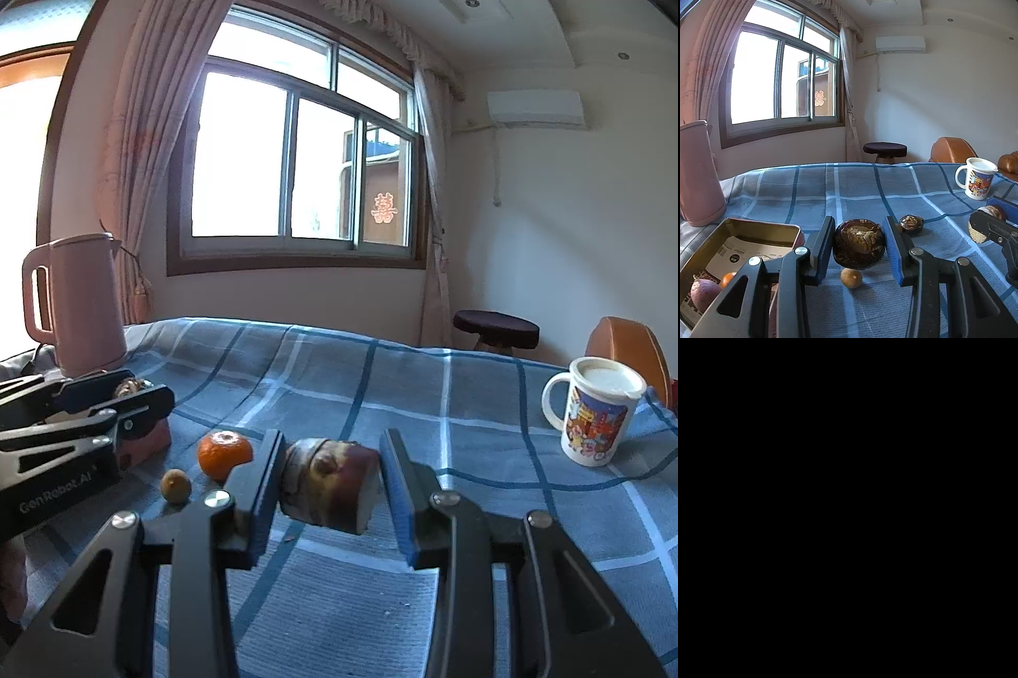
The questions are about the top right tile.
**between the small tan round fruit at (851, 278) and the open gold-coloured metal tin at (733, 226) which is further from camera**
the open gold-coloured metal tin

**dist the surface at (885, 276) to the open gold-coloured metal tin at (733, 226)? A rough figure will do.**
25 centimetres

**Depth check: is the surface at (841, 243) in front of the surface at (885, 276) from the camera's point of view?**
yes

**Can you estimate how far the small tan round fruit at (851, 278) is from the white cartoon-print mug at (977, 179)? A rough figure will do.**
38 centimetres

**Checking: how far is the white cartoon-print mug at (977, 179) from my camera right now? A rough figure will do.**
32 centimetres

